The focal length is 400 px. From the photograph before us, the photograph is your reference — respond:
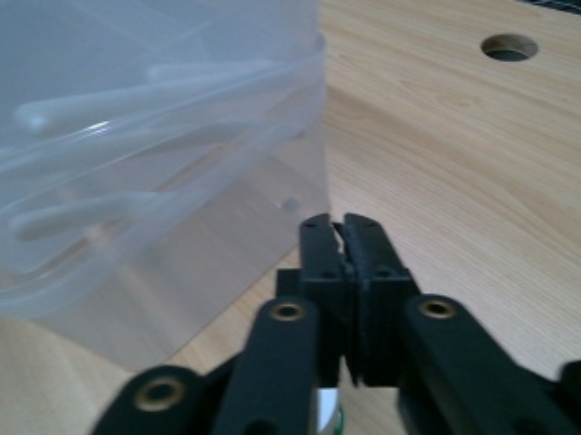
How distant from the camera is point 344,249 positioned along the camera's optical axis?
10.2 centimetres

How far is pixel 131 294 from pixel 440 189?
20.5 cm

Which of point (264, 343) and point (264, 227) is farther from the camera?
point (264, 227)

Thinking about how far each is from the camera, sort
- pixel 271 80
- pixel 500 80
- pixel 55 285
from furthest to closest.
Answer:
pixel 500 80, pixel 271 80, pixel 55 285

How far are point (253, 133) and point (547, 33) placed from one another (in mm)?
348

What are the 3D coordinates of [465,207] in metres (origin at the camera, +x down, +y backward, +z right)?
(-0.007, -0.258, 0.117)

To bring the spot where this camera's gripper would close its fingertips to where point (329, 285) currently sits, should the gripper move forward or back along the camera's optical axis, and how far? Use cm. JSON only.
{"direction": "back", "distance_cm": 3.4}

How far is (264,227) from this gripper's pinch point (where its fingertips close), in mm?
117

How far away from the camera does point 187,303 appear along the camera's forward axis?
0.701 ft

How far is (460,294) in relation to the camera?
221mm

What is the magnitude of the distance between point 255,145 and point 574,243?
19.9 centimetres

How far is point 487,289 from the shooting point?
22.1 centimetres

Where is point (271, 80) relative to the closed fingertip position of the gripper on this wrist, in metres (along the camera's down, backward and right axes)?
(-0.068, -0.064, -0.021)

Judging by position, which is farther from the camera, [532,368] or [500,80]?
[500,80]

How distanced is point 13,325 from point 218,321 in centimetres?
13.8

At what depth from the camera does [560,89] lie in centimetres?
31.4

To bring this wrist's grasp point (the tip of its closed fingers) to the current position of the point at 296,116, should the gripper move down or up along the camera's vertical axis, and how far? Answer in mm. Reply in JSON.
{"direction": "up", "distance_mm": 55}

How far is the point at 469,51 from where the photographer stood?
0.364 meters

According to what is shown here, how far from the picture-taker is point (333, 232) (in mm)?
102

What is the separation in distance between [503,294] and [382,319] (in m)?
0.176

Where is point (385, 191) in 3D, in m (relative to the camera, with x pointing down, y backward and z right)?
(-0.019, -0.277, 0.068)

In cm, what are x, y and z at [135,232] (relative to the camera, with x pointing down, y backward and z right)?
(0.6, -15.8, -6.1)

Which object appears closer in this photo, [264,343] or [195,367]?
[264,343]

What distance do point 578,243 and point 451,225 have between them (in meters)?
0.073

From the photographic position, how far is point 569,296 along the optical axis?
8.30 inches

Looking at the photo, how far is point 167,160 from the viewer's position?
0.164 meters

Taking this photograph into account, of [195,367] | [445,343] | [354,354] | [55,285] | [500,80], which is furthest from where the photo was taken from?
[500,80]
